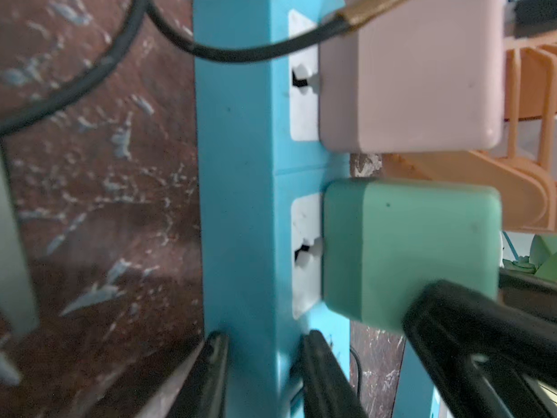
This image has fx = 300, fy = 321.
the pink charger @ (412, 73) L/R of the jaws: right
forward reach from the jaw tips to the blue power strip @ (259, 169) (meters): 0.013
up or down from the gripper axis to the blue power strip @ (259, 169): up
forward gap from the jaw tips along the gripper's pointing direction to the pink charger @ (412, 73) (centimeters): 2.0
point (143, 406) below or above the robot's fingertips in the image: below
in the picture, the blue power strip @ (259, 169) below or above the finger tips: above
